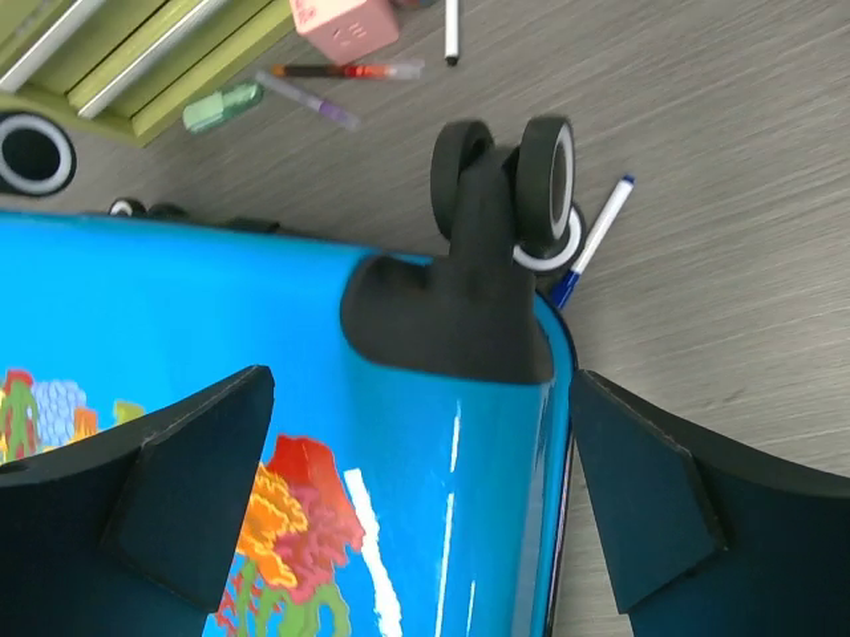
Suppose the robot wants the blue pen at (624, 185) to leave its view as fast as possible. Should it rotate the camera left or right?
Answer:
left
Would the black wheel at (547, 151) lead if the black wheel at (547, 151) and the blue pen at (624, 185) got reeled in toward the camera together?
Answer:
yes
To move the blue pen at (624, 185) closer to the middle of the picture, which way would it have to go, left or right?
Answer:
left
